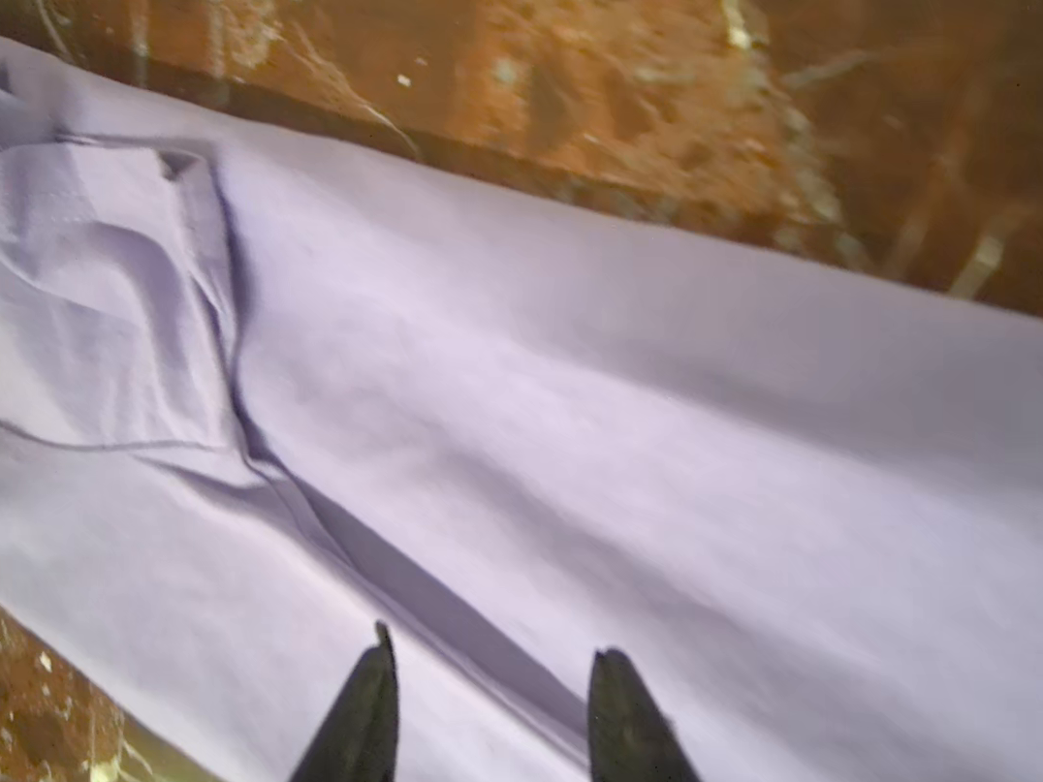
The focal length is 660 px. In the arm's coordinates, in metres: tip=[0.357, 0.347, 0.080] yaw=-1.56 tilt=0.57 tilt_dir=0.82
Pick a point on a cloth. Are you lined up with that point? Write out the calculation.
Cloth: pixel (1016, 601)
Going straight down, the gripper lands at: (599, 505)
Error right in the picture ~ 0.082 m
Error up in the picture ~ -0.006 m
Picture right, in the arm's axes = (cos(yaw), sin(yaw)) = (cos(-1.56), sin(-1.56)) = (0.011, -1.000)
Picture up, in the arm's axes = (-sin(yaw), cos(yaw)) = (1.000, 0.011)
Move = error right * picture right + error up * picture up = 0.082 * (0.011, -1.000) + (-0.006) * (1.000, 0.011) = (-0.005, -0.082) m
Target = tip + move = (0.357, 0.347) + (-0.005, -0.082) = (0.352, 0.265) m
Distance to move = sqrt((-0.005)**2 + (-0.082)**2) = 0.082 m
Lined up (within 0.02 m)? 0.082 >= 0.02, so no
